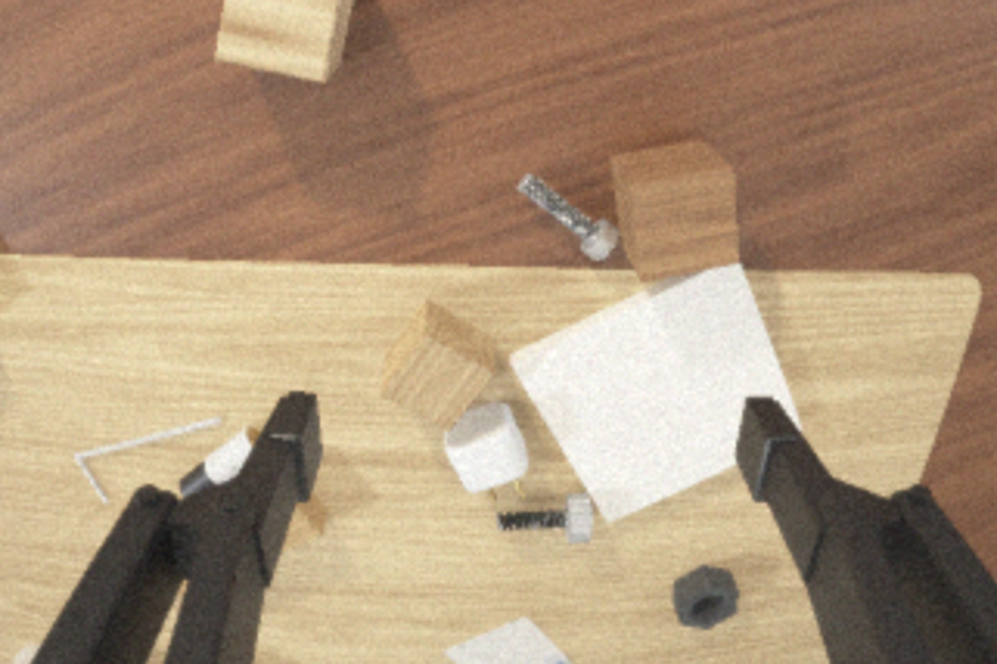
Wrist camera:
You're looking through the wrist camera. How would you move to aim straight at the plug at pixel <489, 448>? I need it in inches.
left by 0.4 and down by 3.9
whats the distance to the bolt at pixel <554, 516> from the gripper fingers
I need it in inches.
8.4
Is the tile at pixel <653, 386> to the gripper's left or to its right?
right
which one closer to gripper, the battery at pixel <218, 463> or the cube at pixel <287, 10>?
cube
